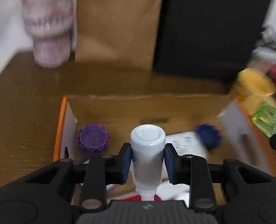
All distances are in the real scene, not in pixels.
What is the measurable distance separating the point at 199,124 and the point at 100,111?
200mm

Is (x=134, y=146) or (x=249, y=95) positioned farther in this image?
(x=249, y=95)

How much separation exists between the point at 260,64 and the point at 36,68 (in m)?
0.626

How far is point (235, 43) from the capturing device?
41.1 centimetres

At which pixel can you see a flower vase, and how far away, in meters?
(49, 16), 0.348 meters

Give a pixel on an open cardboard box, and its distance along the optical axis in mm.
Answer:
(149,104), 345 mm

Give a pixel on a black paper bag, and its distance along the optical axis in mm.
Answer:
(214, 19), 370 mm

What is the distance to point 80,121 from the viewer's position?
0.347 meters

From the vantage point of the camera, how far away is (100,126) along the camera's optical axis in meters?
0.324

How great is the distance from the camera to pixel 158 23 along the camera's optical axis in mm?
414

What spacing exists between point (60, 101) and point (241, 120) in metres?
0.369

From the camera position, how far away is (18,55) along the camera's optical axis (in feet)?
1.562

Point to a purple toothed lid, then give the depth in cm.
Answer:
[93, 137], 30.9 cm

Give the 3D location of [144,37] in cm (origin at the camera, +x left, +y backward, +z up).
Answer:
(-1.5, -43.6, 17.8)

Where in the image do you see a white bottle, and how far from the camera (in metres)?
(148, 155), 0.131 metres

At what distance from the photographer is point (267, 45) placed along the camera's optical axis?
425 millimetres

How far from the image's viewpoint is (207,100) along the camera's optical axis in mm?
358

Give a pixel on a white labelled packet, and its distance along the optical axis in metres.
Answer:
[185,142], 0.298 metres

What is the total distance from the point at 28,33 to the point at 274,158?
637mm

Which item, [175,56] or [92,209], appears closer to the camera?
[92,209]

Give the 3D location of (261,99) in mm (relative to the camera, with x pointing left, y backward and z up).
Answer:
(-283, -374, 25)

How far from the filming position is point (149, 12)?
0.396 meters
